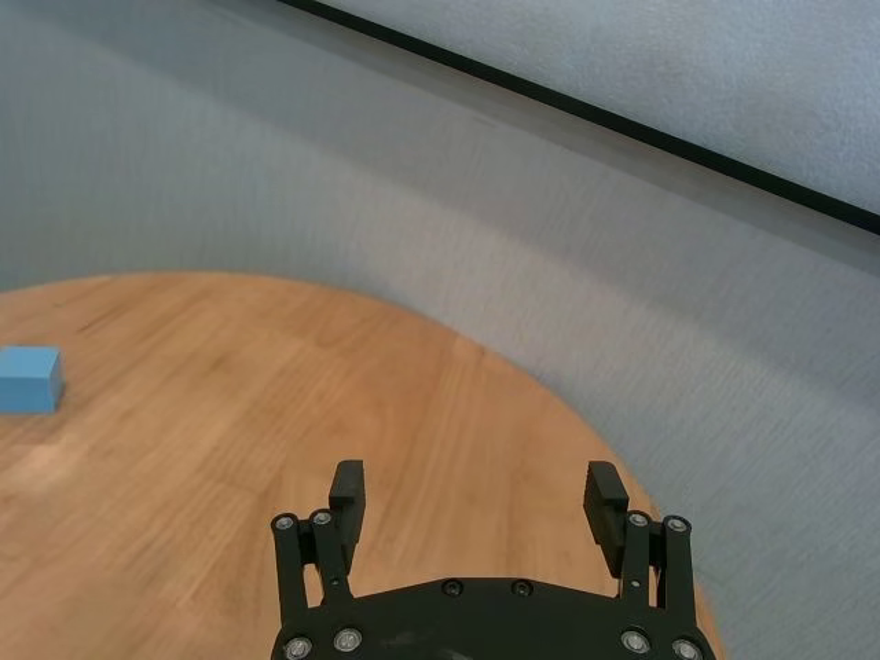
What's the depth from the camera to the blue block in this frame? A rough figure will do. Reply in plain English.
The distance from the camera to the blue block comes out to 13 in.
